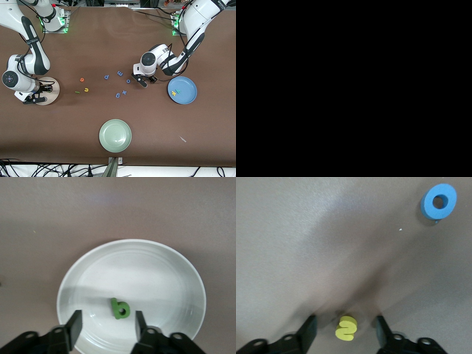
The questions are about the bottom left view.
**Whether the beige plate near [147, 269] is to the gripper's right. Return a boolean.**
True

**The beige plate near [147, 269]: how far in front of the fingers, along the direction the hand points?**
Approx. 38 mm

